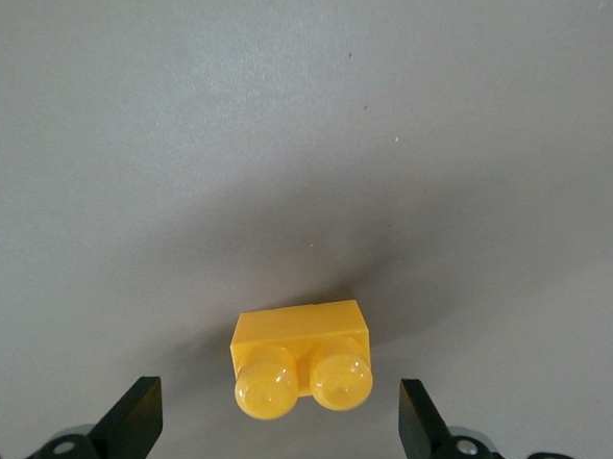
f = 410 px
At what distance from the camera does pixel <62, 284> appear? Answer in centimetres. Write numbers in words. twenty centimetres
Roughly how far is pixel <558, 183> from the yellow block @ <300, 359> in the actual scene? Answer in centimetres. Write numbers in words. sixteen centimetres
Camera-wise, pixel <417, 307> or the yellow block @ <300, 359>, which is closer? the yellow block @ <300, 359>
